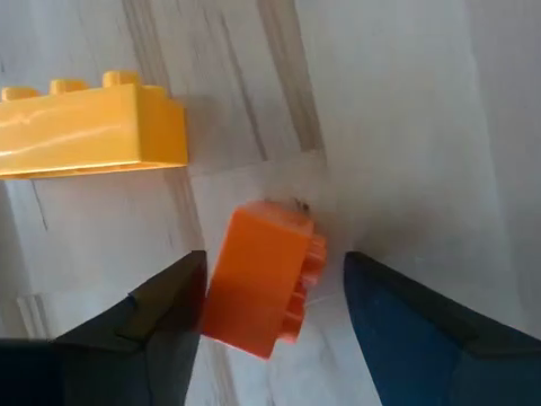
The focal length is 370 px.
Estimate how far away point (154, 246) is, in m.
0.12
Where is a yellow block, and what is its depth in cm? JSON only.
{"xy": [81, 130], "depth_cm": 9.1}
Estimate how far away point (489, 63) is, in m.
0.10
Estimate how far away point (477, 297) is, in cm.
10.3
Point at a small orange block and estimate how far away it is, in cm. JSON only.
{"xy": [272, 258], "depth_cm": 8.8}
